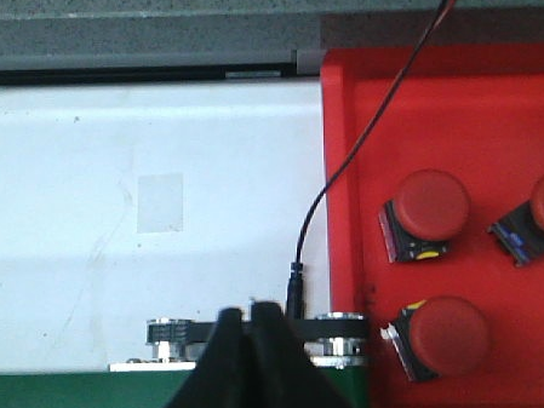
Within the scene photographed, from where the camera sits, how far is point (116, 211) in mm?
392

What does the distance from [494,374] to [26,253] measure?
0.30m

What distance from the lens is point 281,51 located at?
39.9cm

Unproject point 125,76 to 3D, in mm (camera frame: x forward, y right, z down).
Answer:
(417, -104, -90)

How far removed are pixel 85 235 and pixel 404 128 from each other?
221mm

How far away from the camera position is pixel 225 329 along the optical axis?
0.330 ft

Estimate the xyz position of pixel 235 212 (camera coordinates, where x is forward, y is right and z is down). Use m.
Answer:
(0.390, -0.024, 0.006)

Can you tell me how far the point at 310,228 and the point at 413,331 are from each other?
0.11m

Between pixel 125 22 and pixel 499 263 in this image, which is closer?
pixel 125 22

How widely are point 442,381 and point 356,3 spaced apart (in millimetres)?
218

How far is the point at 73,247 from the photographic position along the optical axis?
1.264 feet

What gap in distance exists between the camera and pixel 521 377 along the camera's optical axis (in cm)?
35.2

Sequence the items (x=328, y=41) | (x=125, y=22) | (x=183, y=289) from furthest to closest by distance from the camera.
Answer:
(x=183, y=289)
(x=328, y=41)
(x=125, y=22)

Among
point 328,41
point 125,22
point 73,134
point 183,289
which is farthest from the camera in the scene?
point 73,134

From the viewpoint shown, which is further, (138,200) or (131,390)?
(138,200)

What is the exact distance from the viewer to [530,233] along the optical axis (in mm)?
336

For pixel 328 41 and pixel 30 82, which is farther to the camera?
pixel 30 82

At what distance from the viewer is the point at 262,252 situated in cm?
38.2

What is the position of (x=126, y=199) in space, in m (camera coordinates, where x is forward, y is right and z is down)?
(0.395, -0.097, -0.003)

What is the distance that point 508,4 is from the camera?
32.1 centimetres

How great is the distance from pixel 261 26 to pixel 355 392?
0.20 metres

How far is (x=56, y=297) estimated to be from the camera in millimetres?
375

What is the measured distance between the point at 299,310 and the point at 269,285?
2.8 centimetres
